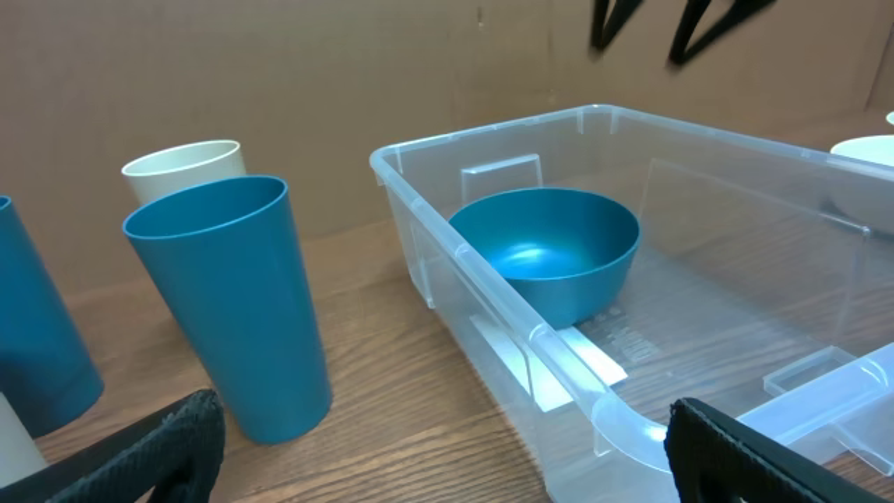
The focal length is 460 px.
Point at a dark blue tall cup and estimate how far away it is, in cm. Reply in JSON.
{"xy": [213, 236], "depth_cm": 22.9}
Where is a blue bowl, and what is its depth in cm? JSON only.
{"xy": [553, 236], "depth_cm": 46.6}
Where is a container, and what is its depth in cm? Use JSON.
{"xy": [746, 323], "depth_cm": 36.3}
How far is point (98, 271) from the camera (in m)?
0.532
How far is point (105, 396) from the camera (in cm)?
37.5
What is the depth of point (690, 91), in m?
0.713
